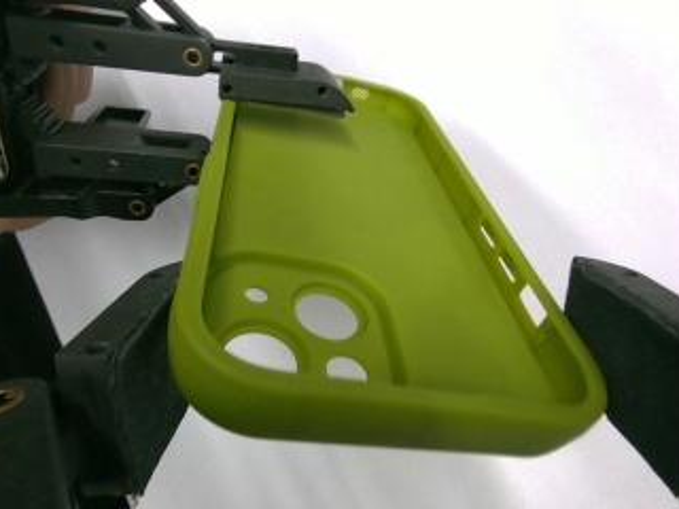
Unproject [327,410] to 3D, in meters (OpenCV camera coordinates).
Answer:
(-0.001, 0.021, 0.061)

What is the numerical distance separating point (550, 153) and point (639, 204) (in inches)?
1.86

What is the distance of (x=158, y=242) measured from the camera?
0.745ft

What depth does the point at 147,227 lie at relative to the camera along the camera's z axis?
22.8cm

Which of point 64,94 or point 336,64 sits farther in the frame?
point 336,64

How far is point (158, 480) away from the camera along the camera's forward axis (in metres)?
0.208

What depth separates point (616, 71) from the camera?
22.7cm

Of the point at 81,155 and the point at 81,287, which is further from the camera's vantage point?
the point at 81,287

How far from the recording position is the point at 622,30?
9.08 inches

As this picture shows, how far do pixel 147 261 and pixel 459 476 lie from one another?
0.175 metres

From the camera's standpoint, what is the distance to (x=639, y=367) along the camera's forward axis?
2.96 inches

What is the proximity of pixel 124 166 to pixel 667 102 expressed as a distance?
0.804ft

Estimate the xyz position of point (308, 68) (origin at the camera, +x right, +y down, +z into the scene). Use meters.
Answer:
(-0.010, -0.058, 0.144)

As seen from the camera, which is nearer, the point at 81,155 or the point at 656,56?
the point at 81,155

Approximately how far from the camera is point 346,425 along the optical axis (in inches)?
2.46

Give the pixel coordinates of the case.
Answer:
(361,264)

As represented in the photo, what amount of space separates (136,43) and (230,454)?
6.69 inches

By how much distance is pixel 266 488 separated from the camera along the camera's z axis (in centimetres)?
20.5
